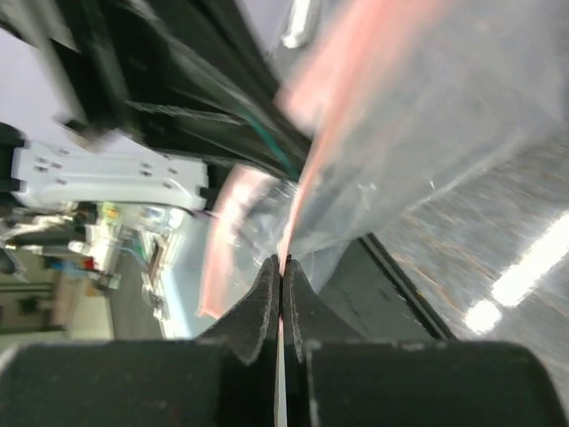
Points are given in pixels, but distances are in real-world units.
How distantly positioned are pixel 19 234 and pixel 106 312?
374.0 cm

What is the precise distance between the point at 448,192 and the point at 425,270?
7.9 centimetres

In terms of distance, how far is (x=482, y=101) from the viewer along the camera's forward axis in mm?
333

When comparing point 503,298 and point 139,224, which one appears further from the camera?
point 139,224

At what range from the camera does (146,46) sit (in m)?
0.147

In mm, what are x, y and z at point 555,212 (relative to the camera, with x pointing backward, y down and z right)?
(-301, 0, 210)

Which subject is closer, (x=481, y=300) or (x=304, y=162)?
(x=304, y=162)

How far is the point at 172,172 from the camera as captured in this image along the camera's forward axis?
460mm

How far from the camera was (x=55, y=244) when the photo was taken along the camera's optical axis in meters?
1.346

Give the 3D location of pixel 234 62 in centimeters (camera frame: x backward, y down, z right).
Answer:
(-14.0, -5.4, -1.8)

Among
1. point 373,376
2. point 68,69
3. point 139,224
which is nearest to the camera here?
point 373,376

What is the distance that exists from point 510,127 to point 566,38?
76 mm

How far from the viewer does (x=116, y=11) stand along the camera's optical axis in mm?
132

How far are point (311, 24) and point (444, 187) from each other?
337mm

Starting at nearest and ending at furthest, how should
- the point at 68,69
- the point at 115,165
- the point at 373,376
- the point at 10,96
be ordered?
the point at 373,376 → the point at 68,69 → the point at 115,165 → the point at 10,96

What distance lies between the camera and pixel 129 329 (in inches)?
157.20

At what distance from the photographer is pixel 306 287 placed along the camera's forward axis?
4.36 inches

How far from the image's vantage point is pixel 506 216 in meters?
0.331

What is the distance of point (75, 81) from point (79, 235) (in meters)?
1.376

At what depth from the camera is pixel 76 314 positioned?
5.623m

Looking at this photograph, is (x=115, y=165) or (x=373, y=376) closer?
(x=373, y=376)

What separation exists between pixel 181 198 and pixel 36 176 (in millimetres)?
150

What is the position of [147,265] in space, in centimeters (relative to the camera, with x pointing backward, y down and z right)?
(-109.0, 14.3, -37.8)
